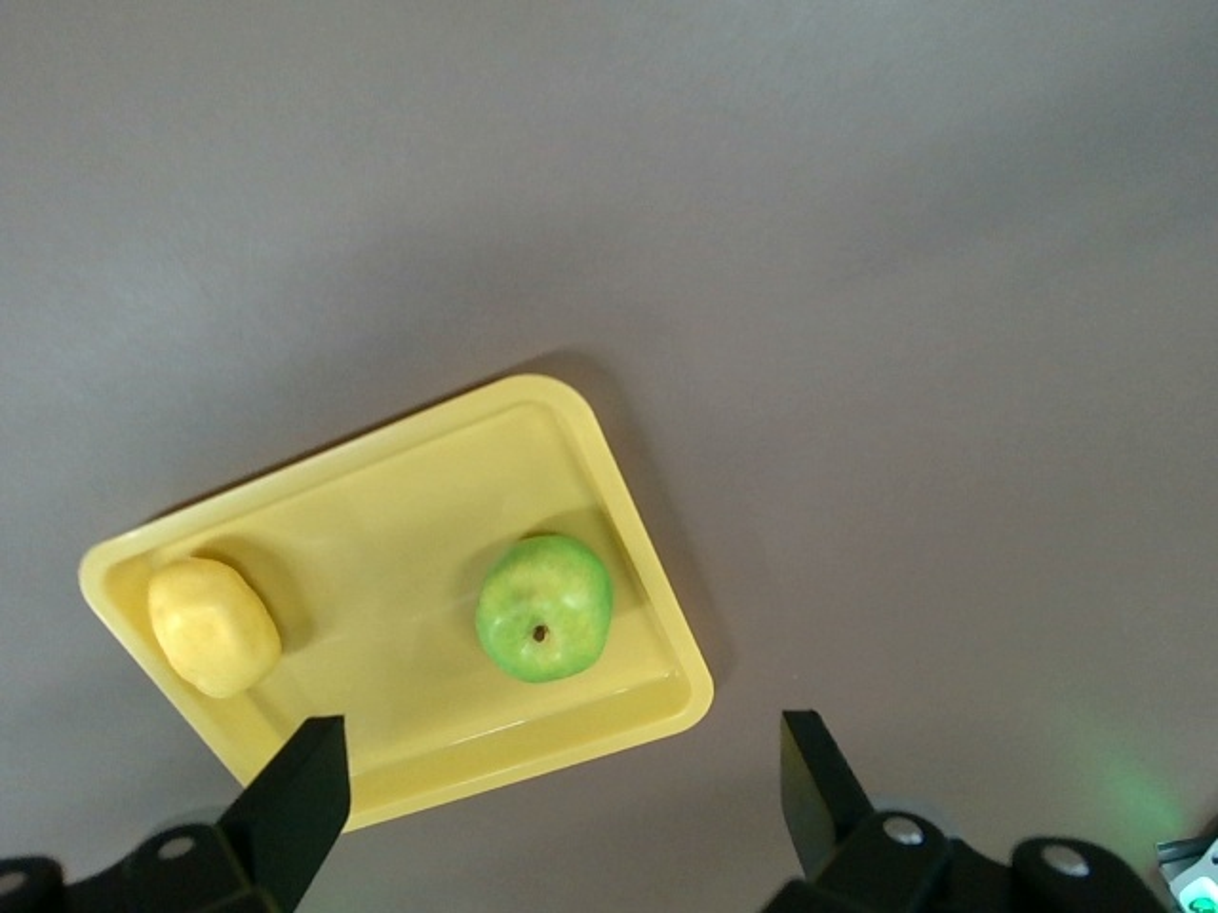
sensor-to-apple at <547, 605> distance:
0.396m
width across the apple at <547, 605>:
0.075m
